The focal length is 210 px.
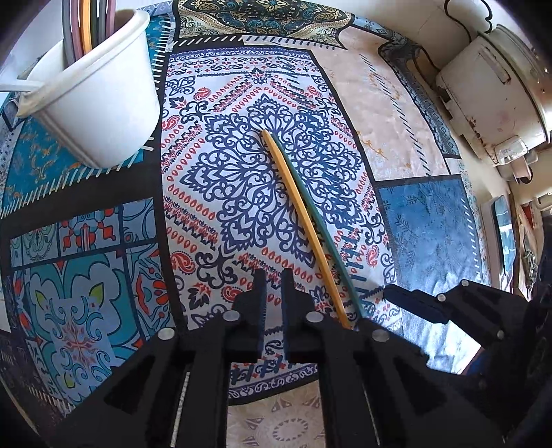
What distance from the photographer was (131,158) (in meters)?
0.127

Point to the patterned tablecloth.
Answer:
(85, 275)

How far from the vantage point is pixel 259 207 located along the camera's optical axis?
14.3 cm

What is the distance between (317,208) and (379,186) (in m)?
0.071

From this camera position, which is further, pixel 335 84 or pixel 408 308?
pixel 335 84

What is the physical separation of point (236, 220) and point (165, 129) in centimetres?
9.4

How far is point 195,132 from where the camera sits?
0.470 ft

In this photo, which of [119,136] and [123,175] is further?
[123,175]

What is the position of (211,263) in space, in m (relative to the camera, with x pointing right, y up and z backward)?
(-0.041, -0.026, -0.128)

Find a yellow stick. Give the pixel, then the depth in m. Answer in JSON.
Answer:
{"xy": [306, 219], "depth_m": 0.145}

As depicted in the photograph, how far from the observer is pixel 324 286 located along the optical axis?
0.463ft

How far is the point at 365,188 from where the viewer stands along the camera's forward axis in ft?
0.555

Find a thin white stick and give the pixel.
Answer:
(13, 85)

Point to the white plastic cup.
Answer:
[99, 102]

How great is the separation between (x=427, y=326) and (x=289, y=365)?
151mm

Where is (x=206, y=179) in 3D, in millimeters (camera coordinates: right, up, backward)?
(-48, 29, -138)

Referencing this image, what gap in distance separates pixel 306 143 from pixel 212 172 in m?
0.080

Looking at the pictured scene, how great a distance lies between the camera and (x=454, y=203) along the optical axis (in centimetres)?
21.1

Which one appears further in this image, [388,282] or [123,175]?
[388,282]

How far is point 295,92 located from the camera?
179 mm

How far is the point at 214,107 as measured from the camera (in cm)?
15.3
